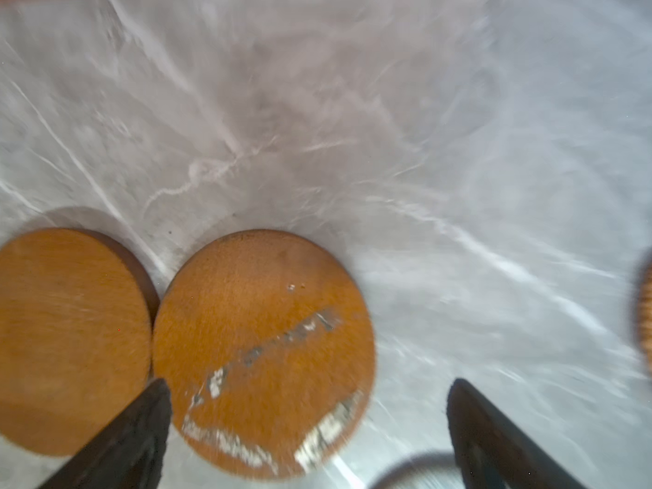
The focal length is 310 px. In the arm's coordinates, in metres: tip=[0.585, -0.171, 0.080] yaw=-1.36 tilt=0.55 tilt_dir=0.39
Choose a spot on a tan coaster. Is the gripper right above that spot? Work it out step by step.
Tan coaster: at (267, 358)
Spot straight below the gripper: (318, 347)
Error right in the image ≈ -0.025 m
Error up in the image ≈ -0.005 m
Image right, in the arm's axes = (cos(yaw), sin(yaw)) = (cos(-1.36), sin(-1.36)) = (0.209, -0.978)
Image up, in the arm's axes = (-sin(yaw), cos(yaw)) = (0.978, 0.209)
Move = error right × image right + error up × image up = -0.025 × (0.209, -0.978) + (-0.005) × (0.978, 0.209) = (-0.010, 0.023) m
New position = tip + move = (0.585, -0.171) + (-0.010, 0.023) = (0.575, -0.148) m
Length of the move = √((-0.010)² + 0.023²) = 0.025 m
Lined up (within 0.02 m)? 0.025 ≥ 0.02, so no
